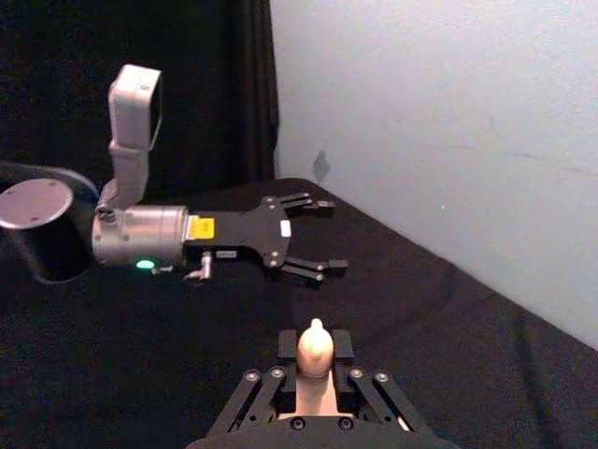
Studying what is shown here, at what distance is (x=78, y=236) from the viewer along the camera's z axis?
0.31 meters

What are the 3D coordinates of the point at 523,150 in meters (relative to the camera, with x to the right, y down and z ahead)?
(0.257, -0.085, 0.413)

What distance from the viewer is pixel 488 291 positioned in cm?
47.4

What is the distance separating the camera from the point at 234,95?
3.006 feet

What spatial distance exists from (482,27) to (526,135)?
0.448ft

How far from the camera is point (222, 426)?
10.7 cm

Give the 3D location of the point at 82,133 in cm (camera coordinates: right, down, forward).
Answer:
(-47.4, -20.3, 80.8)

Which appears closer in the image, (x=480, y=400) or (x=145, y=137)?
(x=145, y=137)

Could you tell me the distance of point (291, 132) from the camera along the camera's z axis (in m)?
0.90

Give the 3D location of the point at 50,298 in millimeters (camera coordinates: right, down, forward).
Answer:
(-308, 93, 457)

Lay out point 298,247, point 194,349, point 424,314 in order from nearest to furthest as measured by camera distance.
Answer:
point 194,349, point 424,314, point 298,247

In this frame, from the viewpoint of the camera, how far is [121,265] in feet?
1.08

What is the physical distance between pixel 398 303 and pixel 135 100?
36.7cm

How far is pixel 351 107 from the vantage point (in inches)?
26.46

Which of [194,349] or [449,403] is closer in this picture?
[449,403]

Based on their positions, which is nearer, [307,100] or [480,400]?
[480,400]

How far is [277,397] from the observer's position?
0.413 ft

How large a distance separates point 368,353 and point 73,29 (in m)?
0.82

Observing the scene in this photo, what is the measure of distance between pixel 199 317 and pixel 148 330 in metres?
0.06

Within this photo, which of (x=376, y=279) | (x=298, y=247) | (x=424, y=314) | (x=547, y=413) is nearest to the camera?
(x=547, y=413)

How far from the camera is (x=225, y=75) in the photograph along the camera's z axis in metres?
0.89

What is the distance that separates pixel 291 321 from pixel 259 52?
0.68 metres

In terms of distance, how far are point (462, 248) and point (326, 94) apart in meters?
0.40
